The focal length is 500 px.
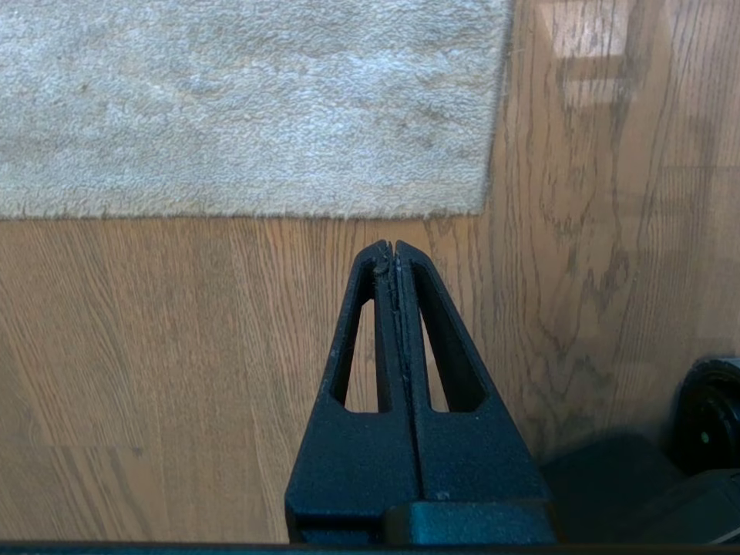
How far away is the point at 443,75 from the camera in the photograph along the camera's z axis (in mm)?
396

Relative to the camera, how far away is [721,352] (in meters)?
0.512

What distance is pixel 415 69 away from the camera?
0.394 metres

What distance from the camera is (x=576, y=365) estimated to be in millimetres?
521

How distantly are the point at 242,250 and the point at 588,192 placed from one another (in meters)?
0.319

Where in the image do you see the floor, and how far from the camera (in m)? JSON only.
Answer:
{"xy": [85, 348], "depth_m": 0.521}

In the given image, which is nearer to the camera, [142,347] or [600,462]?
[600,462]

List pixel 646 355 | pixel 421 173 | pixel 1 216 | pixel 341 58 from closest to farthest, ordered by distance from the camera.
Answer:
pixel 341 58, pixel 421 173, pixel 1 216, pixel 646 355

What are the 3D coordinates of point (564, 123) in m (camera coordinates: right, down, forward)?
(0.163, -0.129, 0.425)

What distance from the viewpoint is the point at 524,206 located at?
454mm

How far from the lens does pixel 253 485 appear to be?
0.595 m

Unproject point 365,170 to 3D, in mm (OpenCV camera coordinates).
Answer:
(-4, -89, 418)

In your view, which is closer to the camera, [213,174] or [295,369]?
[213,174]

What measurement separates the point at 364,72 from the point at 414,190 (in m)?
0.102

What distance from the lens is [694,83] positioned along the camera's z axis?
41.1 centimetres

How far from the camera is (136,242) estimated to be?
468 millimetres

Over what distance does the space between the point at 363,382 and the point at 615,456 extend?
9.95 inches

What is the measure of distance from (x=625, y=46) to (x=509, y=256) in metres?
0.192
